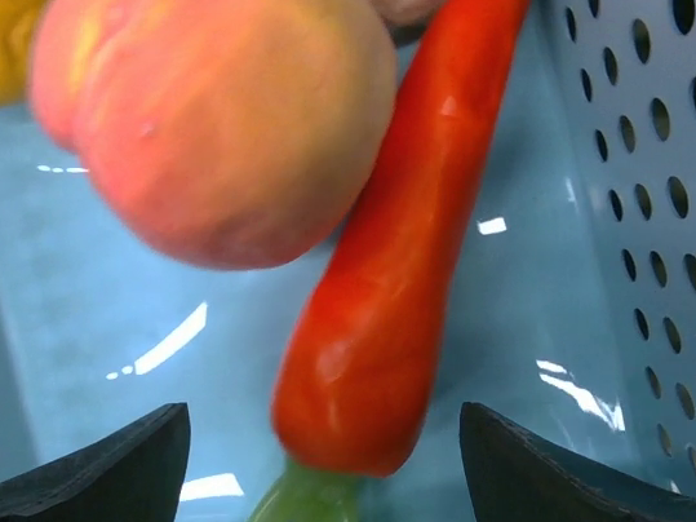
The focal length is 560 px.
Query: What is the depth value of point [253, 512] (m)?
Result: 0.164 m
Query: How far from the camera would you say point [16, 495] is (m)?
Result: 0.077 m
Query: What's the distance from my viewpoint to point [453, 44] (m)?
Result: 0.124 m
Query: How far off is point [598, 107] from whoever took this picture (m)?
Result: 0.130 m
Query: What's the range from the camera to point [145, 94] (m)?
Result: 0.091 m
